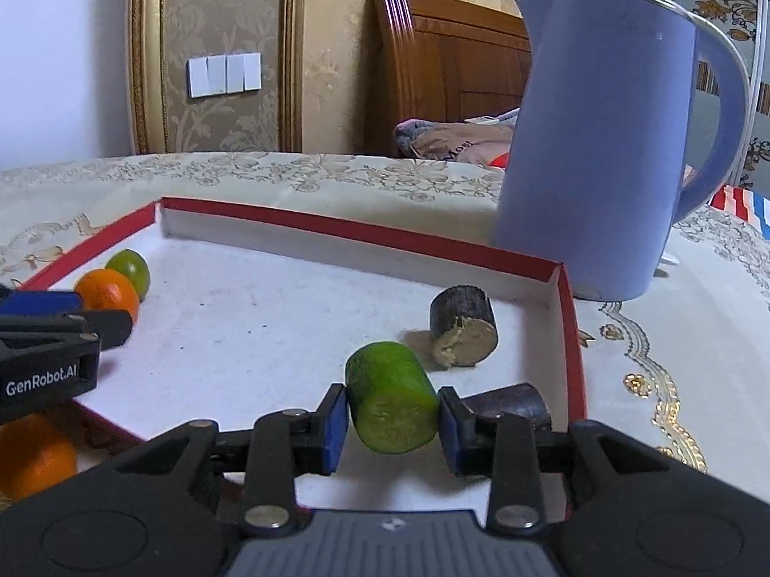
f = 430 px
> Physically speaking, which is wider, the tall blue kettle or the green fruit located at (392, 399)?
the tall blue kettle
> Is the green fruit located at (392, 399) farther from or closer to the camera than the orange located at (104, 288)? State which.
closer
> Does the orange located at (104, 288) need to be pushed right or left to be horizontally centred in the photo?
right
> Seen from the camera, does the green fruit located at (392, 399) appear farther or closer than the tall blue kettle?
closer
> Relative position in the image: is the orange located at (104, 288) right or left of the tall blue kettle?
left
